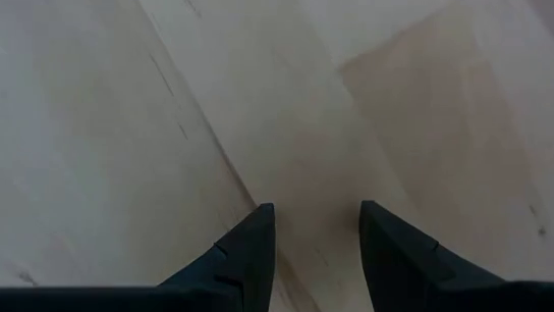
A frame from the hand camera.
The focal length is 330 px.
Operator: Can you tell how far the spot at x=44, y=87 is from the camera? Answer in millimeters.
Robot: 111 millimeters.
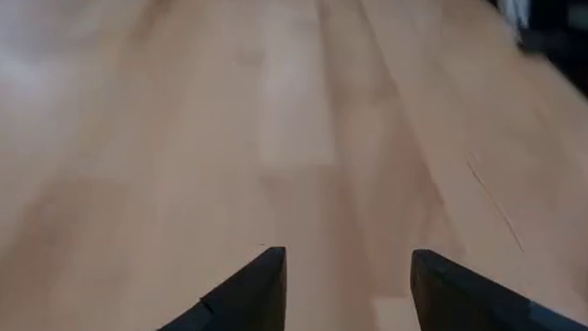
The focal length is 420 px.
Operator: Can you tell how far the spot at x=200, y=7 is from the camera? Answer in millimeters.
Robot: 365 millimeters.
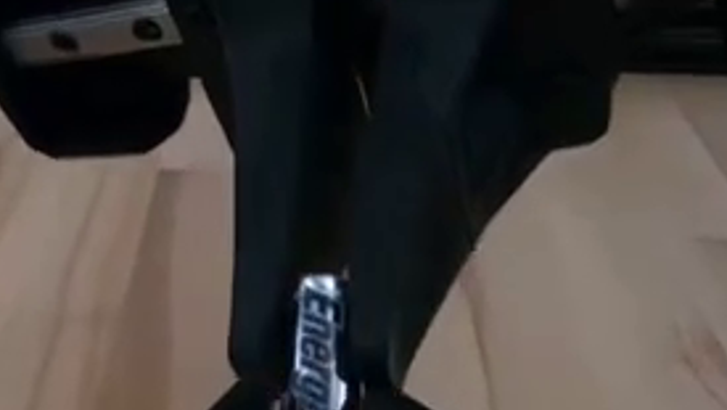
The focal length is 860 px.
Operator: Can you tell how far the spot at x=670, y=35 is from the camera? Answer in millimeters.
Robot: 532 millimeters.
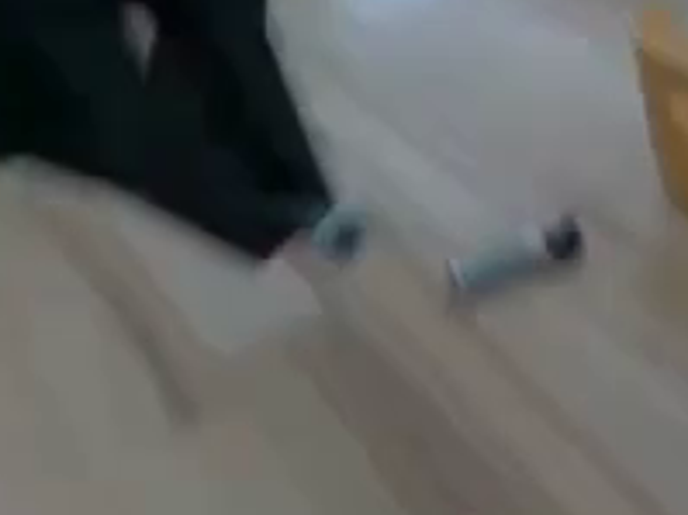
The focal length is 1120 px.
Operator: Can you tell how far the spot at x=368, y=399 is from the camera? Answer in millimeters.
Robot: 339 millimeters.
